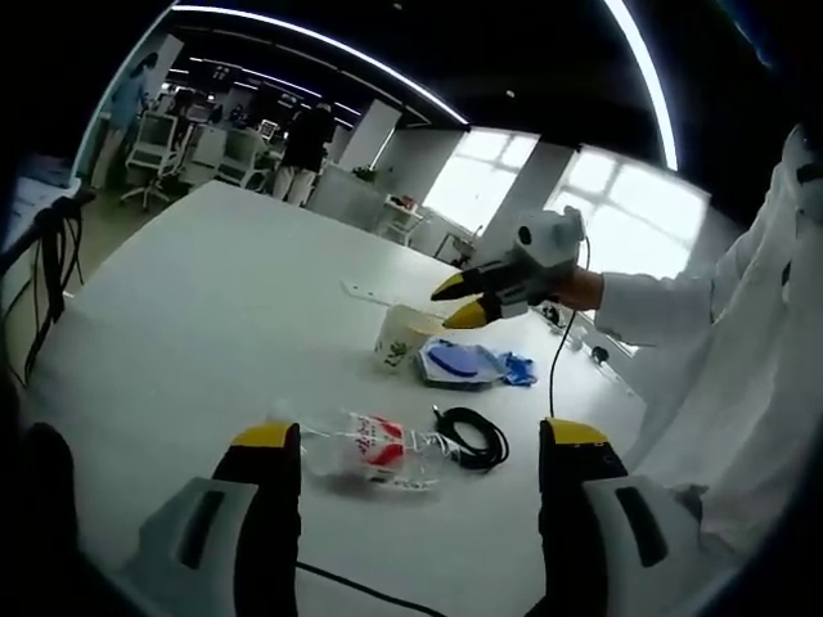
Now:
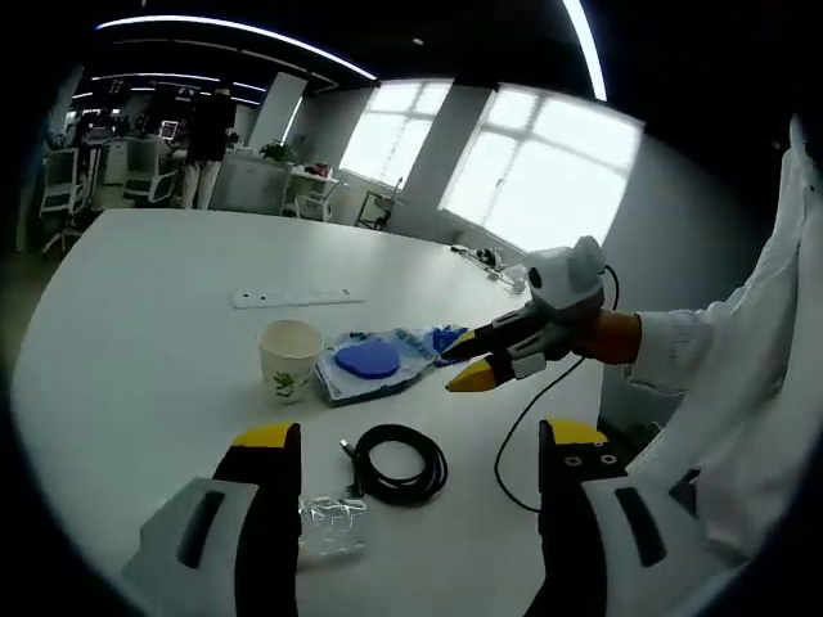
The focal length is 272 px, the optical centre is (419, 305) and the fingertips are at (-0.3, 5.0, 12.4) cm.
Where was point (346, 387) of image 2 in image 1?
[437, 374]
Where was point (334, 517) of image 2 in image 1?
[434, 447]
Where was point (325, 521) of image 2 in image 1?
[427, 449]
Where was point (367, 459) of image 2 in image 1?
[451, 426]
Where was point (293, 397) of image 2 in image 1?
[398, 368]
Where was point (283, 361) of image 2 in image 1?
[406, 332]
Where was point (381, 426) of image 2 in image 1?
[461, 408]
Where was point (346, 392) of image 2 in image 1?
[437, 378]
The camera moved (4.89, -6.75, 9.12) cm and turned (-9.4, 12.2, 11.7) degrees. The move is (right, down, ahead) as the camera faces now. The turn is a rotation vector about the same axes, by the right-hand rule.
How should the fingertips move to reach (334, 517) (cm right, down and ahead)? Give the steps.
Match in image 1: (434, 447)
Lens distortion: too large to triangulate
Depth: about 15.7 cm
Right of the camera: about -6.7 cm
Down from the camera: about 16.6 cm
From the fingertips = (right, down, depth) - fingertips = (-6.7, 16.6, 15.7) - (-0.3, 5.0, 12.4) = (-6.4, 11.6, 3.3) cm
If I closed now, would that point be between the fingertips? no
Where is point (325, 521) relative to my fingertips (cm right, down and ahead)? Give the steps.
Match in image 1: (427, 449)
Lens distortion: too large to triangulate
Depth: about 14.7 cm
Right of the camera: about -7.1 cm
Down from the camera: about 16.2 cm
From the fingertips = (right, down, depth) - fingertips = (-7.1, 16.2, 14.7) - (-0.3, 5.0, 12.4) = (-6.8, 11.2, 2.3) cm
If I closed now, would that point be between the fingertips? no
